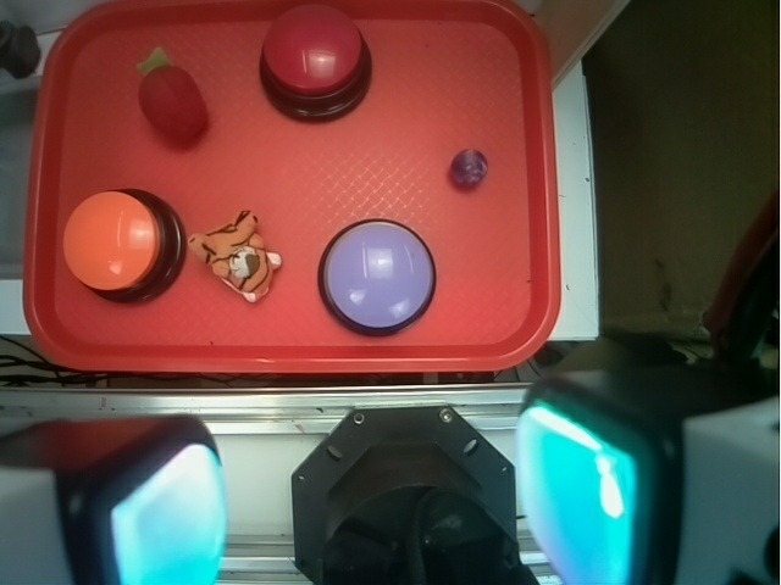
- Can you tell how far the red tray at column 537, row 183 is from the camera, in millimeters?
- 312 mm
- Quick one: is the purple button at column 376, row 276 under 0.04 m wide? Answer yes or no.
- no
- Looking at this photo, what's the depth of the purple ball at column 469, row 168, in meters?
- 0.294 m
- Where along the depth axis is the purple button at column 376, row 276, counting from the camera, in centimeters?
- 28.2 cm
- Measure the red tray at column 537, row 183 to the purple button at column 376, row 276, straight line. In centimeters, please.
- 15.0 cm
